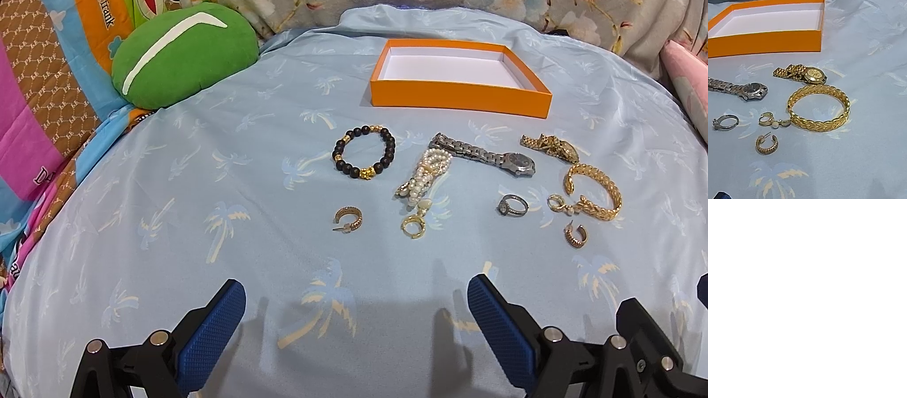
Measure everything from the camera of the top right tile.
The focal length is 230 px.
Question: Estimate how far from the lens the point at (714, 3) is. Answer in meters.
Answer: 0.554 m

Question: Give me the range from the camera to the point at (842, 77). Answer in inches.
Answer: 10.0 in

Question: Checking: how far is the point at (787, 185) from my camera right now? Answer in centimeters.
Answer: 15.0 cm

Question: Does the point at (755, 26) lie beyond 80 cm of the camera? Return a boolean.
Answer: false

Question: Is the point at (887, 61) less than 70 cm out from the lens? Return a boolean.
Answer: true

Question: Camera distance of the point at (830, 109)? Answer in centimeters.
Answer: 21.1 cm

